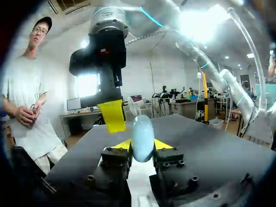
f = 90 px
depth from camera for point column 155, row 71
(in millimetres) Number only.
2776
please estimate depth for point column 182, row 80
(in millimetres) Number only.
2869
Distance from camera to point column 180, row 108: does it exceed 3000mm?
no
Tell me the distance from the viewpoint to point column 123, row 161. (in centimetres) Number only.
6.4
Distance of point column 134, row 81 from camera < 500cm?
yes
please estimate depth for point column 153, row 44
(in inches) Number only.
101.7
